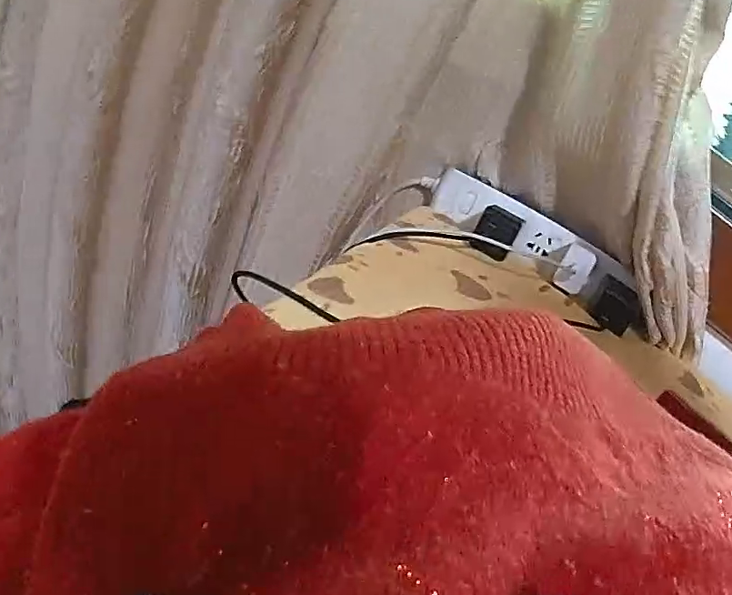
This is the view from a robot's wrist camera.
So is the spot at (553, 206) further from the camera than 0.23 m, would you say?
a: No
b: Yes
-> b: Yes
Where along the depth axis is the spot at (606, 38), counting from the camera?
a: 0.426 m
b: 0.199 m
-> a: 0.426 m
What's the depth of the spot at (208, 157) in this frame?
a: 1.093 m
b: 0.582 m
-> b: 0.582 m
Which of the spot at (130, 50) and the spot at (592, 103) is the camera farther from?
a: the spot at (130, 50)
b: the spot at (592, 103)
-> a: the spot at (130, 50)
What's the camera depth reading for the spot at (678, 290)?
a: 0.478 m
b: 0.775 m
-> a: 0.478 m
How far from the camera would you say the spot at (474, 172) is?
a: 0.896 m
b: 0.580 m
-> b: 0.580 m
